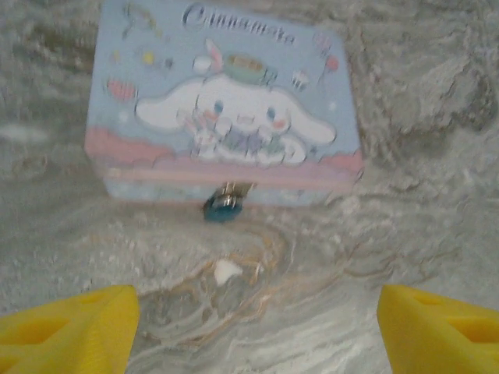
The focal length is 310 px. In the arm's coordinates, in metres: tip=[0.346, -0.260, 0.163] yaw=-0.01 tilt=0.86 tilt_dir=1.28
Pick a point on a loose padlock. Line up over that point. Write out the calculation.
Loose padlock: at (224, 206)
Spot straight below the gripper: (196, 303)
Offset right in the picture ≈ 0.010 m
Offset up in the picture ≈ 0.064 m
Picture right, in the arm's axes = (cos(yaw), sin(yaw)) = (cos(-0.01), sin(-0.01)) = (1.000, -0.010)
Picture up, in the arm's axes = (-sin(yaw), cos(yaw)) = (0.010, 1.000)
Move = offset right · picture right + offset up · picture up = 0.010 · (1.000, -0.010) + 0.064 · (0.010, 1.000) = (0.011, 0.064) m
New position = tip + move = (0.346, -0.260) + (0.011, 0.064) = (0.357, -0.196) m
Distance to move = √(0.011² + 0.064²) = 0.065 m
Lined up before moving (within 0.02 m)? 0.065 ≥ 0.02, so no
